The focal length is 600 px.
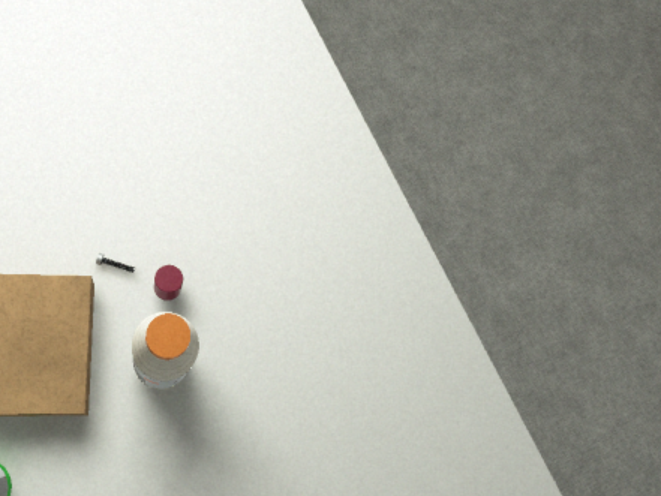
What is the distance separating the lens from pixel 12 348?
1.482 feet

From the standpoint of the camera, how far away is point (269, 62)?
649mm

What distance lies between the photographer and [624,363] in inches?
68.82

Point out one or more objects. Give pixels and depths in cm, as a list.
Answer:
- cylinder (168,282): 51.0 cm
- bottle (164,346): 38.1 cm
- bolt (113,262): 52.5 cm
- box (27,346): 45.6 cm

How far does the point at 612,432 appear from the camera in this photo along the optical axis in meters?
1.675

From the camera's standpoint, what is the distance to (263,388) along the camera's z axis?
0.542 m

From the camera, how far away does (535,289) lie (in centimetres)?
173.8

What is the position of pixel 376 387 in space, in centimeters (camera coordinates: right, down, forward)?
(4.1, 13.1, 57.5)

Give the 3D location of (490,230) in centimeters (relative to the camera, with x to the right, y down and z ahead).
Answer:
(42.7, -4.8, 175.5)

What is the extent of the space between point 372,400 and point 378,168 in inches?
9.42

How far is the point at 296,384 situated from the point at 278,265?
114 mm

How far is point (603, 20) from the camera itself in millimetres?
2117

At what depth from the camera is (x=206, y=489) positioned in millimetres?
500
